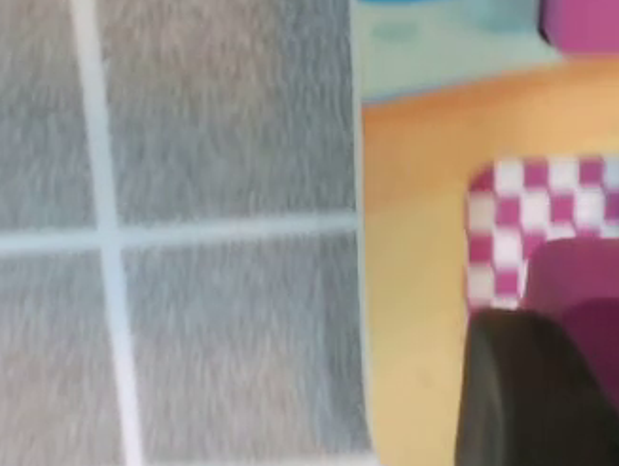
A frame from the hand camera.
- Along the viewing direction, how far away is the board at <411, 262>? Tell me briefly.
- 15.0 centimeters, roughly.
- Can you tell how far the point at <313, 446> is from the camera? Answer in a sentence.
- The point at <313, 446> sits about 16.6 centimeters away.
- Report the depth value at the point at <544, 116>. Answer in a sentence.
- The point at <544, 116> sits about 14.2 centimeters away.
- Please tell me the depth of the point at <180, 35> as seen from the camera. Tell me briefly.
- 14.1 centimeters, roughly.
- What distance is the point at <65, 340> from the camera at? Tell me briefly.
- 15.8 centimeters from the camera.
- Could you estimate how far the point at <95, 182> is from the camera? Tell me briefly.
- Around 14.9 centimeters.
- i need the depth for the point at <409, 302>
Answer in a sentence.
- I'd say 15.3 centimeters.
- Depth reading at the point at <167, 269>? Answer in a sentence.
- It's roughly 15.4 centimeters from the lens.
